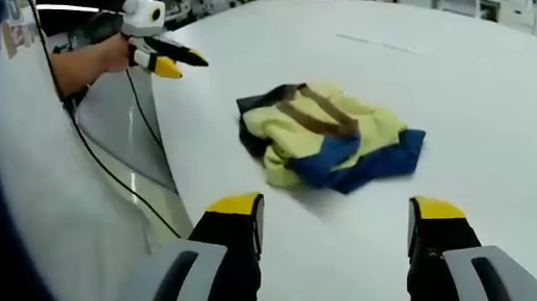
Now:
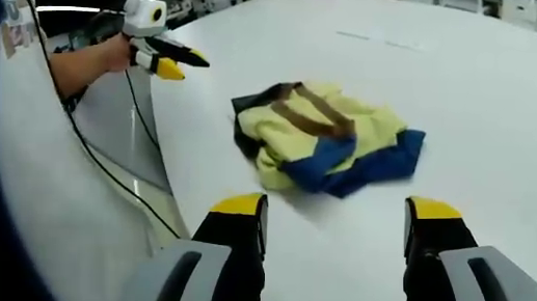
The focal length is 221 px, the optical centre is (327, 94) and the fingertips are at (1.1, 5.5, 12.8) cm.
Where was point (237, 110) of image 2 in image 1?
[242, 110]
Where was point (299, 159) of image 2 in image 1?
[306, 156]
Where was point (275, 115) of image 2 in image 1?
[281, 115]
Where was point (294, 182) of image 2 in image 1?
[300, 178]
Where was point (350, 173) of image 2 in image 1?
[354, 170]
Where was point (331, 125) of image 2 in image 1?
[336, 124]
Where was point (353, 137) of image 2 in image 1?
[357, 136]
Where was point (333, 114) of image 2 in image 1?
[338, 114]
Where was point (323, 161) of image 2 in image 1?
[329, 158]
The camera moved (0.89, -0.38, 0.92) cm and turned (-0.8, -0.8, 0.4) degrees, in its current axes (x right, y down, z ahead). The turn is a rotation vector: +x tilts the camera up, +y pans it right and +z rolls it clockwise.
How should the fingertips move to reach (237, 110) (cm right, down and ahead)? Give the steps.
Match in image 1: (242, 110)
Lens distortion: small
Without the rotation = (242, 110) rotated by (0.8, 0.8, -0.4) degrees = (246, 107)
Shift in x = 246 - 237 = 9 px, too small to triangulate
Estimated depth ~ 33.3 cm
Right of the camera ~ -14.5 cm
Down from the camera ~ 2.7 cm
Offset = (right, down, depth) - fingertips = (-14.5, 2.7, 33.3) - (1.1, 5.5, 12.8) = (-15.6, -2.8, 20.5) cm
Would closing now pinch that exact spot? no
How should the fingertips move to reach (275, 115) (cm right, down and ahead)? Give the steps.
Match in image 1: (281, 115)
Lens distortion: small
Without the rotation = (281, 115) rotated by (0.8, 0.8, -0.4) degrees = (284, 112)
Shift in x = 284 - 275 = 9 px, too small to triangulate
Estimated depth ~ 26.5 cm
Right of the camera ~ -6.4 cm
Down from the camera ~ 2.7 cm
Offset = (right, down, depth) - fingertips = (-6.4, 2.7, 26.5) - (1.1, 5.5, 12.8) = (-7.5, -2.8, 13.7) cm
Would closing now pinch that exact spot? no
